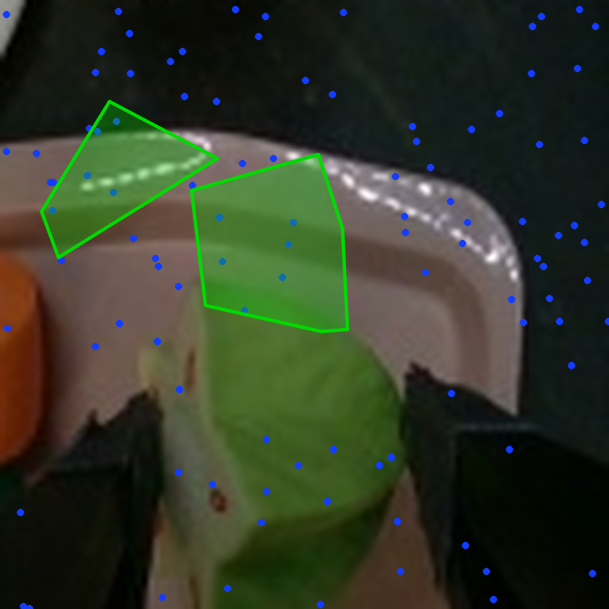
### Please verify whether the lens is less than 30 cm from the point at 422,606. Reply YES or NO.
YES

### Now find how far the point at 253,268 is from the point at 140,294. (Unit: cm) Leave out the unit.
3.1

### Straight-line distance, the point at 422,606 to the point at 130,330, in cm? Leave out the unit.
9.2

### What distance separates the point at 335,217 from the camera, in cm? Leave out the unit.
19.5

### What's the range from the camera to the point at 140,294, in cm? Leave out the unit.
21.2

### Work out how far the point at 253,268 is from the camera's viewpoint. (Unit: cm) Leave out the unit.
20.7

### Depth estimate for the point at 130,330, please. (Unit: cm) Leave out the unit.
21.2

